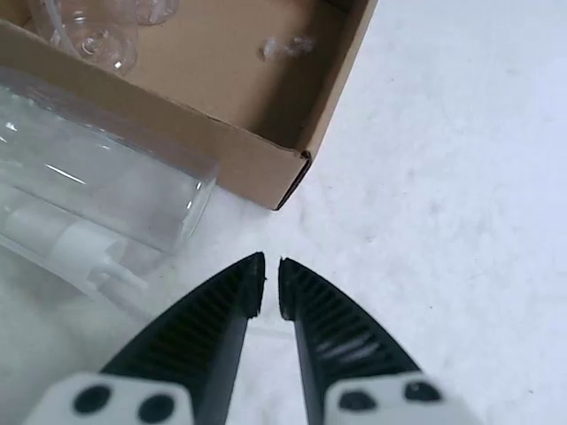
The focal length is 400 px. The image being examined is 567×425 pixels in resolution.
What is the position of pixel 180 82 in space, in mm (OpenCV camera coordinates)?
(-59, -68, 210)

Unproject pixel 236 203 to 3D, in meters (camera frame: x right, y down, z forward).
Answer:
(-0.028, -0.005, 0.196)

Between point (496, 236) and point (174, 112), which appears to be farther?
point (496, 236)

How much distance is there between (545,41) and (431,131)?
167mm

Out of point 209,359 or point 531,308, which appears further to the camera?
point 531,308

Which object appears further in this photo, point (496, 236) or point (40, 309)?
point (496, 236)

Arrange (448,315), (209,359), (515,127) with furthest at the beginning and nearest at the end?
1. (515,127)
2. (448,315)
3. (209,359)

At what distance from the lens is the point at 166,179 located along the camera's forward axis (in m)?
0.190

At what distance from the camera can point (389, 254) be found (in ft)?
0.689

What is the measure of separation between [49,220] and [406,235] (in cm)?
17.2

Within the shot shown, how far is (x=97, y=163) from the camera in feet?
0.603

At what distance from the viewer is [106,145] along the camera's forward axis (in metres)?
0.188

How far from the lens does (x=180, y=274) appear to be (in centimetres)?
17.6

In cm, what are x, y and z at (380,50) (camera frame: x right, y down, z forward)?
(5.8, -10.8, 26.5)

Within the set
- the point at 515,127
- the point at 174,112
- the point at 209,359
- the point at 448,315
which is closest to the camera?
the point at 209,359

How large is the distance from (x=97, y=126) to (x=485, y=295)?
21.6 cm

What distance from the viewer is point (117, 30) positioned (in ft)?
0.685

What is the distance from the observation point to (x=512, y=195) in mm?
251

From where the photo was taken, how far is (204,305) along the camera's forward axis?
10.6 cm

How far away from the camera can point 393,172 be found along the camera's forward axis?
0.231 meters

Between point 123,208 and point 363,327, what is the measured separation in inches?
5.00

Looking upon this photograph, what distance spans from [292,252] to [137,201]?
0.076 meters

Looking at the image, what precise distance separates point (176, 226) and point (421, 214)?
0.133 metres
